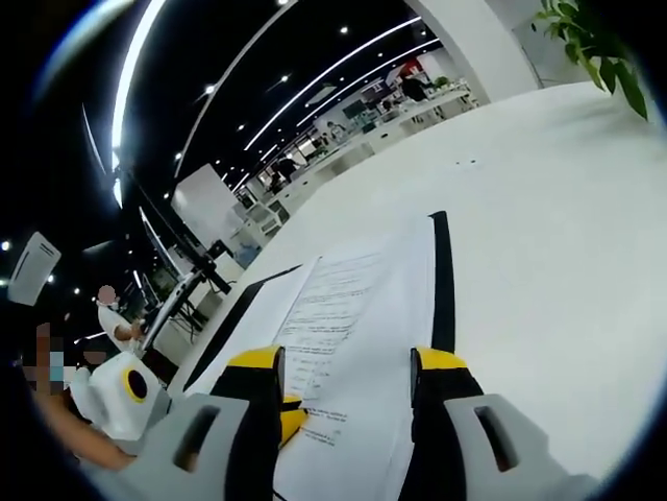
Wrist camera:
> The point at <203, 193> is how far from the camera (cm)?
It's about 372.7 cm away.
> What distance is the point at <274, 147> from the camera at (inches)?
200.3 in or so.
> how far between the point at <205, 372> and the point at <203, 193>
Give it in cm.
Close to 452.7 cm.
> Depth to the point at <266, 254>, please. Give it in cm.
68.5 cm or so.
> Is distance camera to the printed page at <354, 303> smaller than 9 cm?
No
